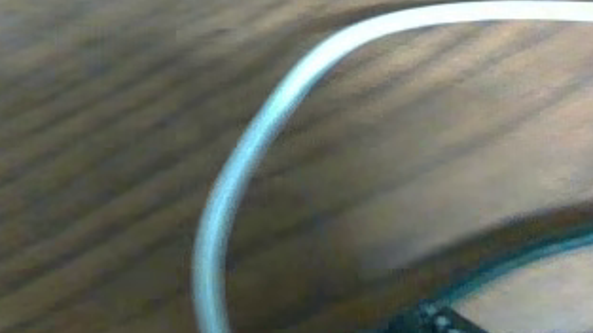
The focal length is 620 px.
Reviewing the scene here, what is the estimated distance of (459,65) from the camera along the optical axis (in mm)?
131

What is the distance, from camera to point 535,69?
0.132m

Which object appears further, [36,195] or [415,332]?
[36,195]

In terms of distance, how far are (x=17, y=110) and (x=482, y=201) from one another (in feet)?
0.312

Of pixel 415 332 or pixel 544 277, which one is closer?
pixel 415 332

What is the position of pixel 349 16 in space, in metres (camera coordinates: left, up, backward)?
(-0.011, 0.031, -0.131)

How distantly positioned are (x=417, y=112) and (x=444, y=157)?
0.034 ft

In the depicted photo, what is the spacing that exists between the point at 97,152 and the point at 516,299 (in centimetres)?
8.5

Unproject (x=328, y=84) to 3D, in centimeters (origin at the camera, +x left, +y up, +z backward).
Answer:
(-0.6, 1.7, -12.8)

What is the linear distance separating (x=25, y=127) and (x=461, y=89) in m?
0.089

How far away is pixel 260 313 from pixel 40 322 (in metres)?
0.043

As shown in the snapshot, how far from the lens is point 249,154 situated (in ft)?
0.408

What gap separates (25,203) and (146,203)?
25mm

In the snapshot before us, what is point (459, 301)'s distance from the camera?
0.124m

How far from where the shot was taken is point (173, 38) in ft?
0.416

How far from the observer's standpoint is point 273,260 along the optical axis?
0.399 feet

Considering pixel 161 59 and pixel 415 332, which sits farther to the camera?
pixel 161 59

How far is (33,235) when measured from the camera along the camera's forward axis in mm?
118

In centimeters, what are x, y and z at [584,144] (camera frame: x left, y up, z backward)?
(-5.4, 0.5, -13.1)

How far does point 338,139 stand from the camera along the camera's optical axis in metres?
0.127

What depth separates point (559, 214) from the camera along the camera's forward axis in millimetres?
128
